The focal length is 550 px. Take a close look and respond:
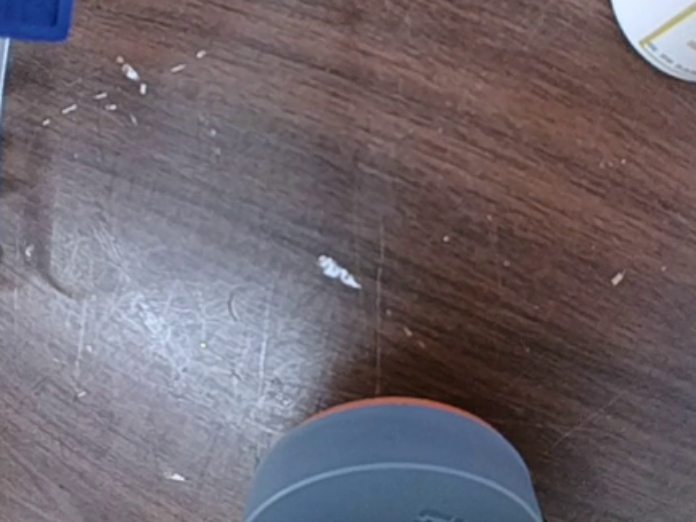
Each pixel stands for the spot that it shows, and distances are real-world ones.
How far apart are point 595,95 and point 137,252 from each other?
9.9 cm

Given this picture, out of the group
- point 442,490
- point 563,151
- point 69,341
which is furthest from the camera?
point 69,341

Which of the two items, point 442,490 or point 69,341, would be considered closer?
point 442,490

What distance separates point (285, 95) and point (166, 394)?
0.070 meters

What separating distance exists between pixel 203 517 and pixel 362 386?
55mm

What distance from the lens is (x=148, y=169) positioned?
0.359 ft

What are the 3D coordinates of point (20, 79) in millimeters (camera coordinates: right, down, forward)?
(-81, -44, 113)

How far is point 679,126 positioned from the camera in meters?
0.090

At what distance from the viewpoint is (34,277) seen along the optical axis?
11.9cm

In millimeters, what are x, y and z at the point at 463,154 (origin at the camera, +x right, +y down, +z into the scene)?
(21, -20, 98)

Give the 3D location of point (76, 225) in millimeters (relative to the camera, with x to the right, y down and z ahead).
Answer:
(-62, -8, 114)

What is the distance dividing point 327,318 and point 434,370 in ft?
0.077

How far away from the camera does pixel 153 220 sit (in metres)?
0.111

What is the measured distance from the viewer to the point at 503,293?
0.330ft

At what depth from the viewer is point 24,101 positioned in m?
0.113

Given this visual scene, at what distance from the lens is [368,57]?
0.099 m

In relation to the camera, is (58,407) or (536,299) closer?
(536,299)

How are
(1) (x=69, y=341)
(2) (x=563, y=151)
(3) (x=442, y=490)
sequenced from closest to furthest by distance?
1. (3) (x=442, y=490)
2. (2) (x=563, y=151)
3. (1) (x=69, y=341)

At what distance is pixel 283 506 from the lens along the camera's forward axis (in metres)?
0.071

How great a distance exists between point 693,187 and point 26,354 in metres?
0.158

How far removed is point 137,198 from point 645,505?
0.131m

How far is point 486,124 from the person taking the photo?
97 millimetres

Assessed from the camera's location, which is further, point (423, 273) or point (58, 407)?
point (58, 407)
